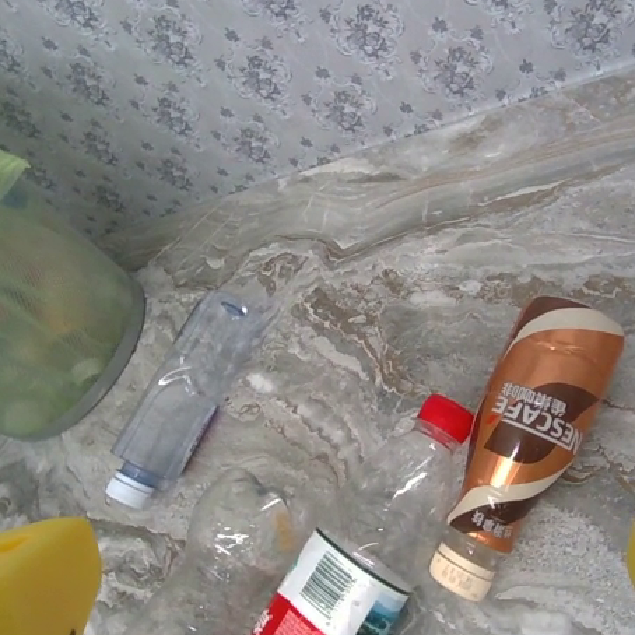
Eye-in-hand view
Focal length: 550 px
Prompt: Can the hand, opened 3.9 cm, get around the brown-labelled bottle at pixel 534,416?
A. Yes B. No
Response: B. No

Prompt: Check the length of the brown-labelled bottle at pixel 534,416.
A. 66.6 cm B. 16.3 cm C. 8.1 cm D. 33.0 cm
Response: B. 16.3 cm

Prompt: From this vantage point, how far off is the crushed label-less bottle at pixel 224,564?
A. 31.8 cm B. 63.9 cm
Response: A. 31.8 cm

